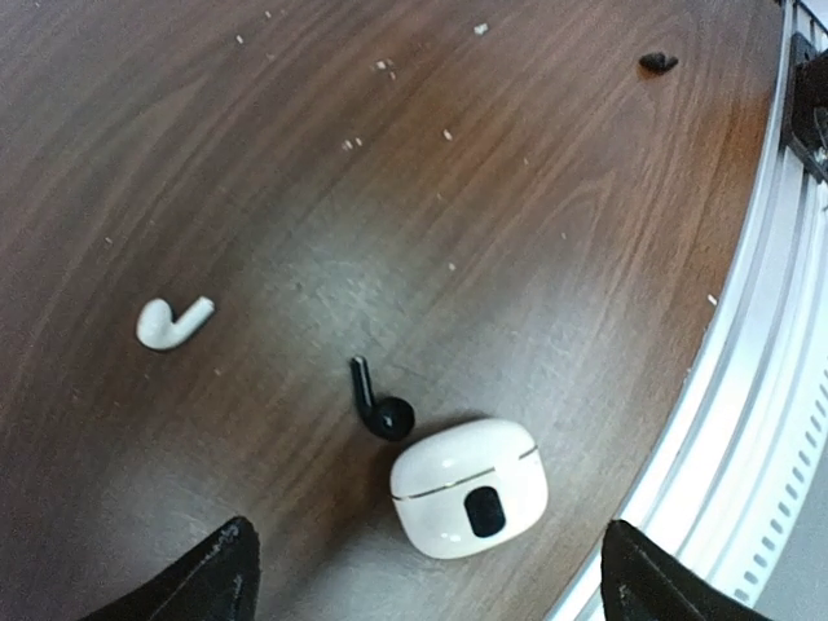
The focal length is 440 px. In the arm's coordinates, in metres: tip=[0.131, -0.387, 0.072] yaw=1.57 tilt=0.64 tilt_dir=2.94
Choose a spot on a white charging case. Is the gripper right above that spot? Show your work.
White charging case: at (470, 488)
Going straight down, the gripper lands at: (410, 510)
Offset right in the picture ~ 0.019 m
Offset up in the picture ~ 0.008 m
Picture right, in the arm's axes = (cos(yaw), sin(yaw)) = (cos(1.57), sin(1.57)) = (0.001, 1.000)
Picture up, in the arm's axes = (-sin(yaw), cos(yaw)) = (-1.000, 0.001)
Move = offset right * picture right + offset up * picture up = 0.019 * (0.001, 1.000) + 0.008 * (-1.000, 0.001) = (-0.008, 0.019) m
Goal = tip + move = (0.131, -0.387) + (-0.008, 0.019) = (0.123, -0.368) m
Distance to move = sqrt((-0.008)**2 + 0.019**2) = 0.021 m
Lined up (within 0.02 m)? 0.021 >= 0.02, so no
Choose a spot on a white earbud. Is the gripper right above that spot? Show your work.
White earbud: at (159, 333)
Going straight down, the gripper lands at: (410, 510)
Offset right in the picture ~ -0.093 m
Offset up in the picture ~ 0.057 m
Picture right, in the arm's axes = (cos(yaw), sin(yaw)) = (cos(1.57), sin(1.57)) = (0.001, 1.000)
Picture up, in the arm's axes = (-sin(yaw), cos(yaw)) = (-1.000, 0.001)
Move = offset right * picture right + offset up * picture up = -0.093 * (0.001, 1.000) + 0.057 * (-1.000, 0.001) = (-0.057, -0.093) m
Goal = tip + move = (0.131, -0.387) + (-0.057, -0.093) = (0.074, -0.480) m
Distance to move = sqrt((-0.057)**2 + (-0.093)**2) = 0.109 m
Lined up (within 0.02 m)? 0.109 >= 0.02, so no
